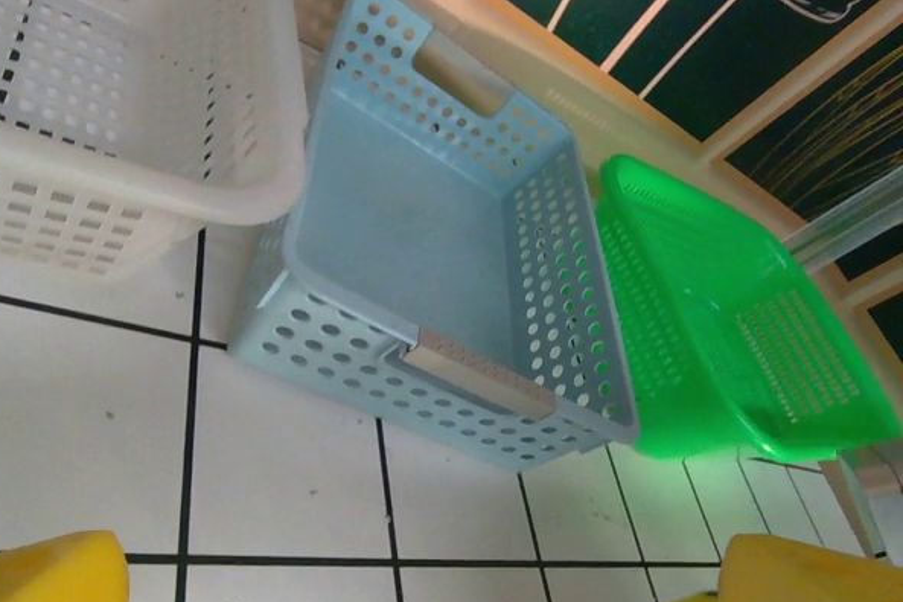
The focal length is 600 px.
**Question:** Is the perforated light-blue plastic basket at pixel (431,233) on the gripper's line, within 0.026 m?
A: Yes
B: No
**Answer:** B

**Question:** Tool tip moves 0.2 m along its heading. Still short of the perforated light-blue plastic basket at pixel (431,233) afterwards?
A: Yes
B: No
**Answer:** A

